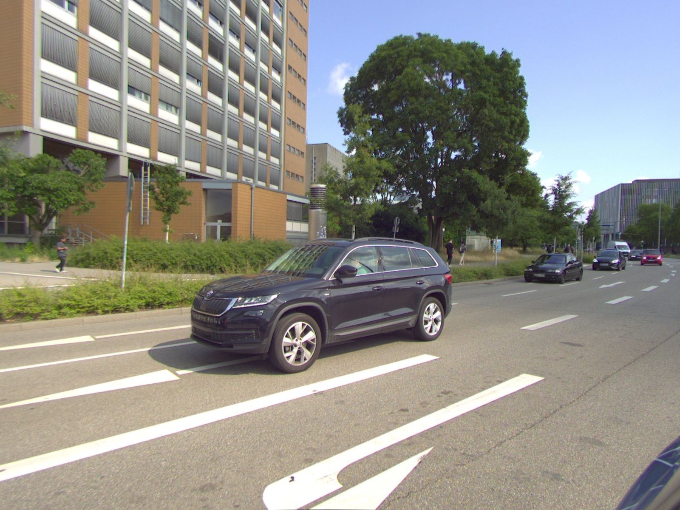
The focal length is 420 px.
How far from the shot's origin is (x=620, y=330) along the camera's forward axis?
309 inches

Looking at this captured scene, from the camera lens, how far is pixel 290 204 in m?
33.2

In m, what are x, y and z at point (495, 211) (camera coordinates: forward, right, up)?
(22.41, 8.19, 2.19)

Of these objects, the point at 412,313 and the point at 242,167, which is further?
the point at 242,167

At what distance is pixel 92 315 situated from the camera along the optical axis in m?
8.75

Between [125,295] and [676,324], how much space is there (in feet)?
37.7

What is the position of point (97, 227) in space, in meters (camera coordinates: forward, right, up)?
(28.39, -16.56, 1.80)

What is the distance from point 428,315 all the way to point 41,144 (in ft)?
100

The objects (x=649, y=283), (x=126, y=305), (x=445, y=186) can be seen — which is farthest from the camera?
(x=445, y=186)

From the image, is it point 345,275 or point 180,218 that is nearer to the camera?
point 345,275

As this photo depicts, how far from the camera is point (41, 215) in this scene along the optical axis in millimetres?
24823

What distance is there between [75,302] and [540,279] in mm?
20145

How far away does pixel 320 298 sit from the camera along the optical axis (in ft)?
17.7

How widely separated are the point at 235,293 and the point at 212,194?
24.7 meters

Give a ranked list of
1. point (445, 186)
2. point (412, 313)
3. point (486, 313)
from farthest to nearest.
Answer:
1. point (445, 186)
2. point (486, 313)
3. point (412, 313)

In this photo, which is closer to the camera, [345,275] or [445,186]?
[345,275]

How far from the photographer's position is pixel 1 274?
617 inches

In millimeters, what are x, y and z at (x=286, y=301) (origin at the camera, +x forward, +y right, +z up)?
(5031, -640, -531)

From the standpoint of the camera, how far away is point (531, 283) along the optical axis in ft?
62.6

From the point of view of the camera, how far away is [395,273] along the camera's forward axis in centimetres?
639

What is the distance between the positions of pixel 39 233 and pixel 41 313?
80.8 ft

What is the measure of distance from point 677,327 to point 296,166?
57666 millimetres

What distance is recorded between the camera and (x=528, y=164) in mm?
34343
